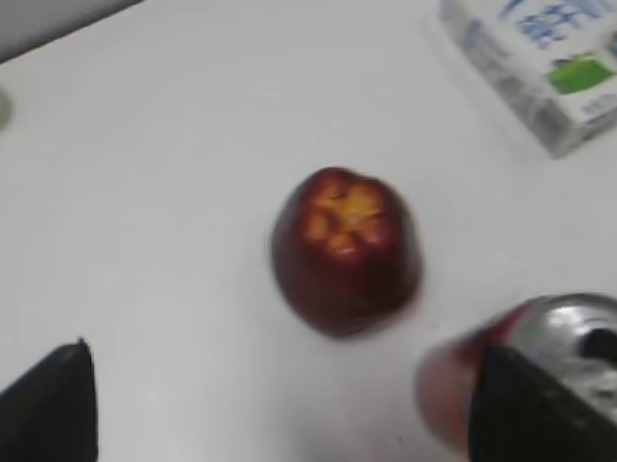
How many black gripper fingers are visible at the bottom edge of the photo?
Two
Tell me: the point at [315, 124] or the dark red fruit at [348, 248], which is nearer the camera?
the dark red fruit at [348, 248]
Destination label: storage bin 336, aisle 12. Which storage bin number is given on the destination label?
336
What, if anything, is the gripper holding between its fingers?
The gripper is not holding anything between its fingers.
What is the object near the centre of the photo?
A dark red, rounded fruit, possibly a mangosteen
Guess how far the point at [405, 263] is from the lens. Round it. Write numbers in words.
thirty-one centimetres
